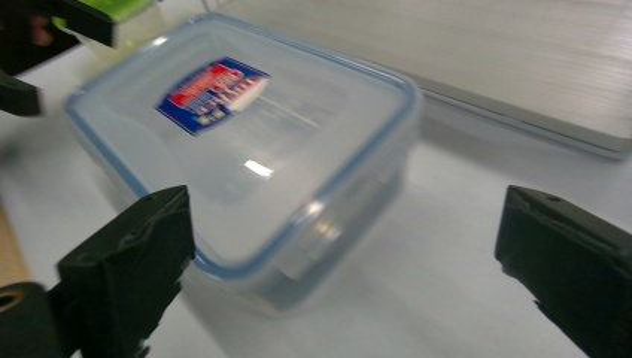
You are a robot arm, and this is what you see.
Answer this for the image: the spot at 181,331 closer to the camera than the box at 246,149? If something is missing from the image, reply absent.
no
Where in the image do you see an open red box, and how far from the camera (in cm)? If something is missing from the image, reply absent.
absent
